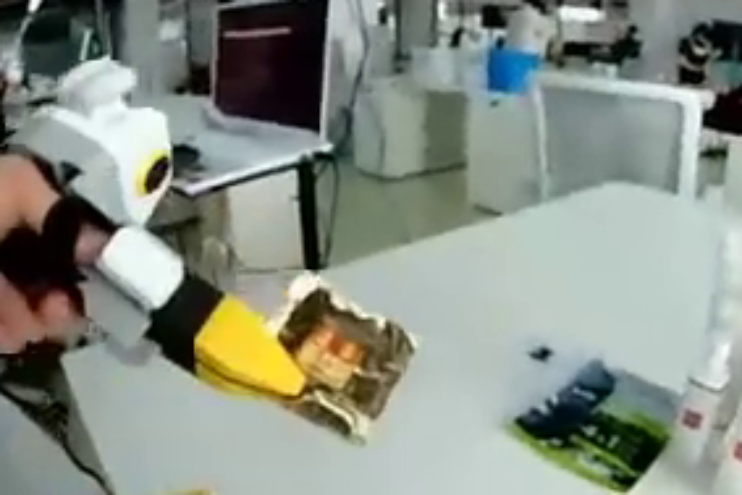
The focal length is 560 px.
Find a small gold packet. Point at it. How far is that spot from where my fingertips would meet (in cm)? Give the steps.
Where the fingertips would meet: pixel (442, 481), depth ~ 12.8 cm
Small gold packet: pixel (352, 357), depth ~ 23.8 cm
Ahead = object depth - fingertip depth = 23.8 - 12.8 = 11.0 cm
Right of the fingertips ~ -3.0 cm
Down from the fingertips ~ -1.1 cm
Total distance = sqrt(ahead**2 + right**2 + down**2) = sqrt(11.0**2 + (-3.0)**2 + (-1.1)**2) = 11.5 cm
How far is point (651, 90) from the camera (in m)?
1.12
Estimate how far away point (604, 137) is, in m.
1.26
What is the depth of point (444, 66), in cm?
338.8
